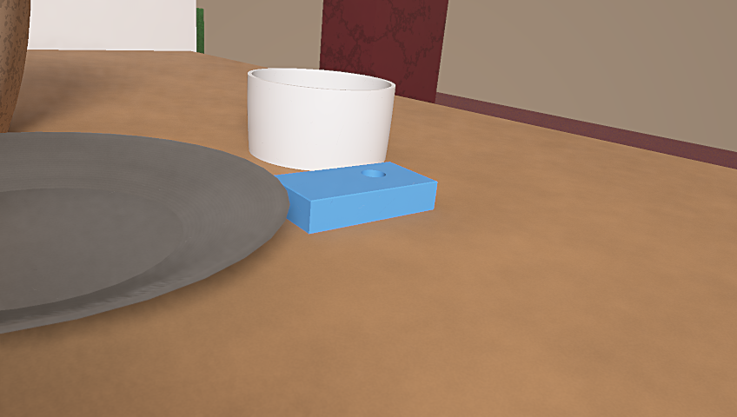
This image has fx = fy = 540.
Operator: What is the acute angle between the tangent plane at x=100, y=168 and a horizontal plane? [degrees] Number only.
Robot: 23
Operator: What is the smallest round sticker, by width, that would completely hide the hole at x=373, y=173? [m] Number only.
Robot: 0.014
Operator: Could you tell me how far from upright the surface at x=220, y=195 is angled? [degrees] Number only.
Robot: 65
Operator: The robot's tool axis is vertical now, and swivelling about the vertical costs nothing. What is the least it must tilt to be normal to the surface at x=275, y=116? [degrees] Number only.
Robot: 89
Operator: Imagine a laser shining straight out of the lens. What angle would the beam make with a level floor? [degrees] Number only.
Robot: 20
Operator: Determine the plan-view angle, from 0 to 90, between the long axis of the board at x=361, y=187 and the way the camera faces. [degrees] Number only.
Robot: 51
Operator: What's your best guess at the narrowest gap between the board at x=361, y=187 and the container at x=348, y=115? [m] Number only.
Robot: 0.036
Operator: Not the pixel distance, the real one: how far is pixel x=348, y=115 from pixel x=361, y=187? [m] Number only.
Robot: 0.085
